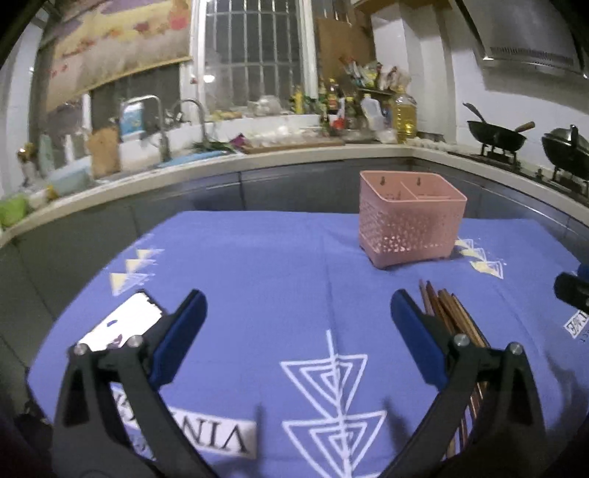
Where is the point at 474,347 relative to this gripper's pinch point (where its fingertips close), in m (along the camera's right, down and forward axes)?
(0.065, 0.008, -0.074)

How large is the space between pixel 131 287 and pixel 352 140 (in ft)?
3.230

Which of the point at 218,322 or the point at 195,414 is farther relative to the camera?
the point at 218,322

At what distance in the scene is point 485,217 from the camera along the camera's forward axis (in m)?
0.616

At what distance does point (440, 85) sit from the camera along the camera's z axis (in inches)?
37.54

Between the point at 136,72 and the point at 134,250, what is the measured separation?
1.151 metres

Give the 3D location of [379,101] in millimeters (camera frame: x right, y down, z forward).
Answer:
(481, -779, 1124)

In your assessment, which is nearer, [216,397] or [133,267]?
[216,397]

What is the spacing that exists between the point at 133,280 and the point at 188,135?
0.961 meters

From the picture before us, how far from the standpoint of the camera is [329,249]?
0.361 m

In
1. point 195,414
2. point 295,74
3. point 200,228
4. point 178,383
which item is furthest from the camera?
point 295,74

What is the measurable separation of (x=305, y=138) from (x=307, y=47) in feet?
2.773

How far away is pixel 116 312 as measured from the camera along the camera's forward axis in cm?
21.6

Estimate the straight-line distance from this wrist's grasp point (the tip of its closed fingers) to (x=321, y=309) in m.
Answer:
0.132

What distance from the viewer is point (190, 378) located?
0.542 feet

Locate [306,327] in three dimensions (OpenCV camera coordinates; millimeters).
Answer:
(9, 101, 227)

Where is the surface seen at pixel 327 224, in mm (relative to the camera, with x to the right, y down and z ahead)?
(57, -17, 449)

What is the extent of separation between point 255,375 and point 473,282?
0.317 metres

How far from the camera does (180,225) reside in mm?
475

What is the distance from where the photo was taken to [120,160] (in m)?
0.875

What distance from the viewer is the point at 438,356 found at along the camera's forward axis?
61 millimetres

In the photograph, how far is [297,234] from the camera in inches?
16.24

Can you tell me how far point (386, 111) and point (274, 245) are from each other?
44.64 inches

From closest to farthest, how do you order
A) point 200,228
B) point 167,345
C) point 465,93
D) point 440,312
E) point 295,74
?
point 167,345
point 440,312
point 200,228
point 465,93
point 295,74

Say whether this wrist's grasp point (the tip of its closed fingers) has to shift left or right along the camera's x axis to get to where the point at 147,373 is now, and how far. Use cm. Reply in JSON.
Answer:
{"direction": "left", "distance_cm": 5.1}

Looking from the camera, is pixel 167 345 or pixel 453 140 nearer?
pixel 167 345

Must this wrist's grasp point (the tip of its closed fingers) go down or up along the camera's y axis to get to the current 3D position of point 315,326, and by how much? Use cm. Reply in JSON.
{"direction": "down", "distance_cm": 6.5}
